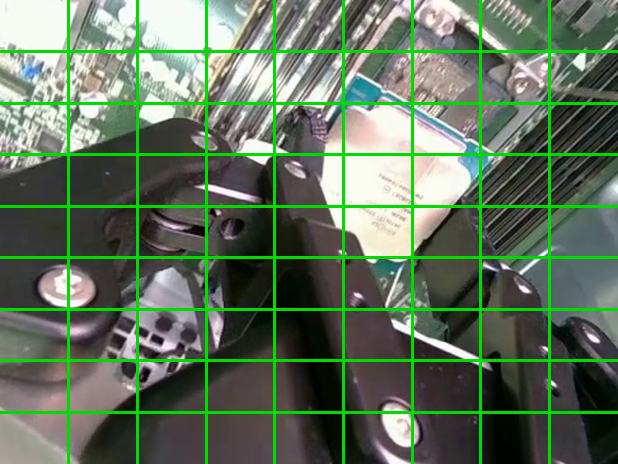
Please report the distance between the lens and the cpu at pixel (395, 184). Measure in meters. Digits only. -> 0.147
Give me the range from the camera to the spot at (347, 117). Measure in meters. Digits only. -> 0.137
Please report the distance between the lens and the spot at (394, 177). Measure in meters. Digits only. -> 0.145
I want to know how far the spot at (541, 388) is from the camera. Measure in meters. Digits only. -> 0.084
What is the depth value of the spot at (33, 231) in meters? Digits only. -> 0.070
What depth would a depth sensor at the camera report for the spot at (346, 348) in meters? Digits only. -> 0.070
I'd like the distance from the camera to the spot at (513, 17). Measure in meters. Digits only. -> 0.189
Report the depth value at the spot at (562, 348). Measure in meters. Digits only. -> 0.098
